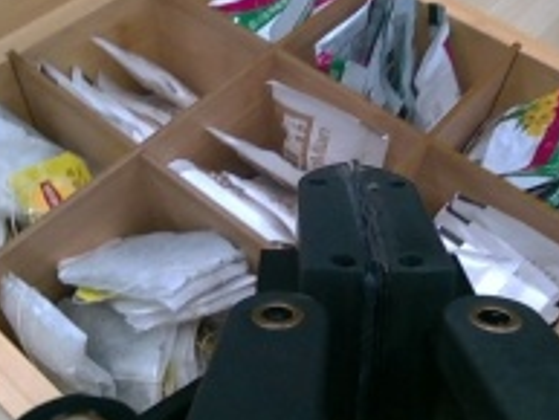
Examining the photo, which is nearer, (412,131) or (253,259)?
(253,259)

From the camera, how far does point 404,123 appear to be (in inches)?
8.65

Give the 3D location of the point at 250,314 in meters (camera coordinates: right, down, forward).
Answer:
(-0.003, 0.012, 0.075)

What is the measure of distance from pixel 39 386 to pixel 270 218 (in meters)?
0.089

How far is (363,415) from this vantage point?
87 mm

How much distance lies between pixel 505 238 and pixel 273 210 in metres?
0.081

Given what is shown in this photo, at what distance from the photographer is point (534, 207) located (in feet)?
0.664

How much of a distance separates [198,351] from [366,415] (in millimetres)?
117

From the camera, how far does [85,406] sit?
63mm

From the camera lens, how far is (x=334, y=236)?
9.3 cm

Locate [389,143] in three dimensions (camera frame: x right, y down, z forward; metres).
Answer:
(0.040, -0.024, 0.225)

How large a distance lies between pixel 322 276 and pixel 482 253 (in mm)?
142

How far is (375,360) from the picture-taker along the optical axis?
0.086 m

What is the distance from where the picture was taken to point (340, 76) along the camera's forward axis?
0.239m

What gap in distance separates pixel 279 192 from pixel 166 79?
0.065 meters

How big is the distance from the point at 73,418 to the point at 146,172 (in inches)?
6.15

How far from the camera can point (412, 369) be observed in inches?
3.33

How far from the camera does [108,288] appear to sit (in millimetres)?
184

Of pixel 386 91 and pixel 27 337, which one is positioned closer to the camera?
pixel 27 337

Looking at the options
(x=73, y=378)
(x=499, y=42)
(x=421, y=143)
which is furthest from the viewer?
(x=499, y=42)

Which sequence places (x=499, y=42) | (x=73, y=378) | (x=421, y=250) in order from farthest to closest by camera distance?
1. (x=499, y=42)
2. (x=73, y=378)
3. (x=421, y=250)

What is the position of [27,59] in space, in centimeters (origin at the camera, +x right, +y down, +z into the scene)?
(-9.4, -5.6, 23.5)

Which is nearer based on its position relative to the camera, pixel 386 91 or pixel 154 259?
pixel 154 259
